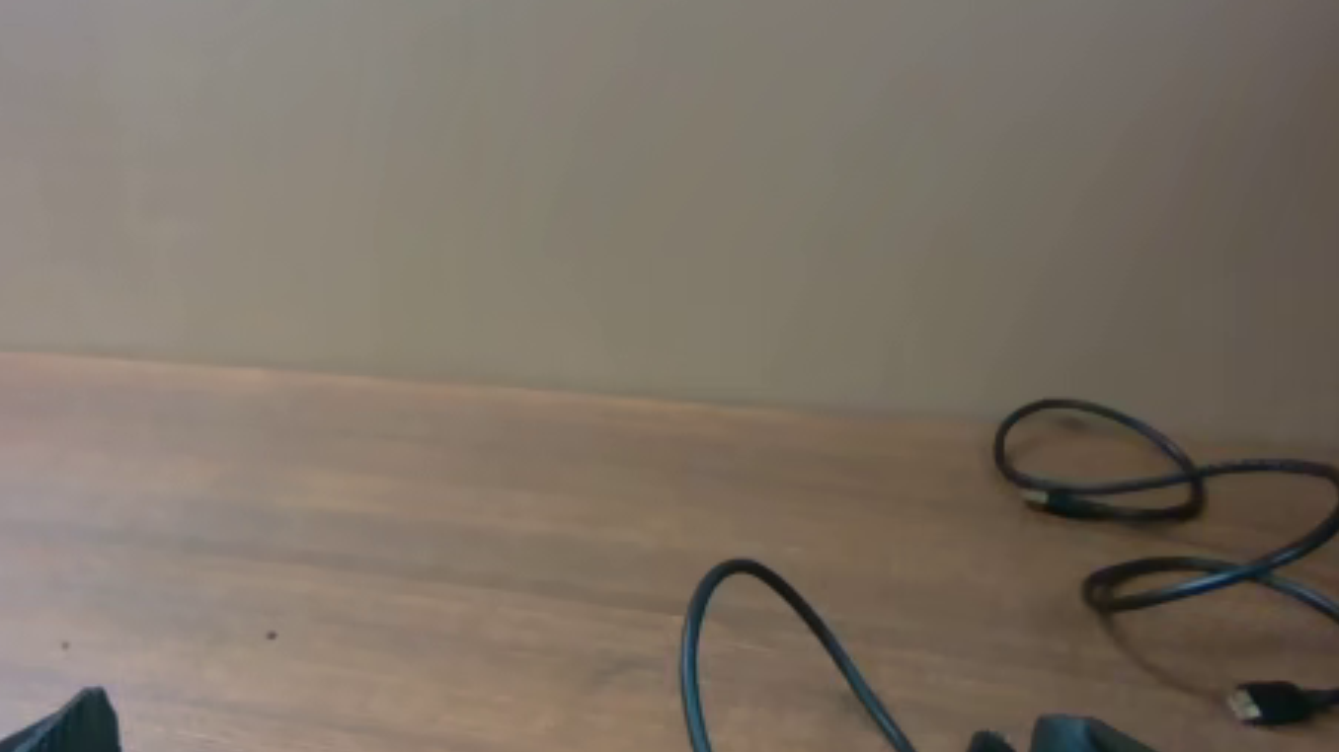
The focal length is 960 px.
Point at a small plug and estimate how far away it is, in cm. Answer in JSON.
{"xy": [1266, 703], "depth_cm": 35.9}
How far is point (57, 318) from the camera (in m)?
0.729
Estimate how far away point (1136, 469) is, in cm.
53.5
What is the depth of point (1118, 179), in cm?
53.3
